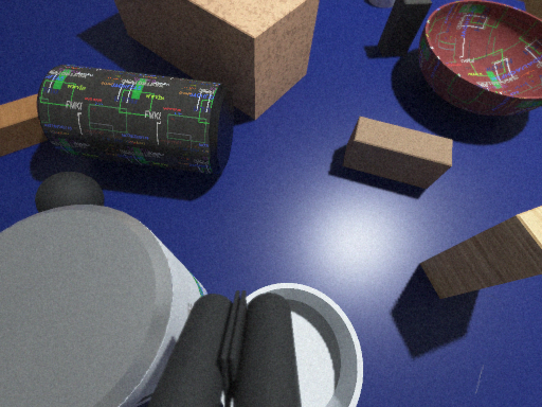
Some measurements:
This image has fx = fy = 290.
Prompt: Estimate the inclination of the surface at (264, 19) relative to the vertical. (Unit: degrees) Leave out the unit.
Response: 90

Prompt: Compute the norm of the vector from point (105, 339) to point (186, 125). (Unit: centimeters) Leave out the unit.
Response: 13.5

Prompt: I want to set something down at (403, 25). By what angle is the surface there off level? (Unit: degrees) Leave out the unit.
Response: 90

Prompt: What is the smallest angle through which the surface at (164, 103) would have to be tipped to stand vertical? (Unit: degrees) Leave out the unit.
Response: 74

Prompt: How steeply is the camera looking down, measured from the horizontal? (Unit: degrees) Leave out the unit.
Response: 64

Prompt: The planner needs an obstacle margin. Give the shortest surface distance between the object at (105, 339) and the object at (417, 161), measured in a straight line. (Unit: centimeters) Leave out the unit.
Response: 14.8

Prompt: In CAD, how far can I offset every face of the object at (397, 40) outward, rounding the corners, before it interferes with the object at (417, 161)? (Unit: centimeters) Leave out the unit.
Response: 12.7

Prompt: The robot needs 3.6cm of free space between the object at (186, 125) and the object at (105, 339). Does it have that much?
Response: yes

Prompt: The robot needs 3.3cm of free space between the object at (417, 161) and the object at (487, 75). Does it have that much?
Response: yes

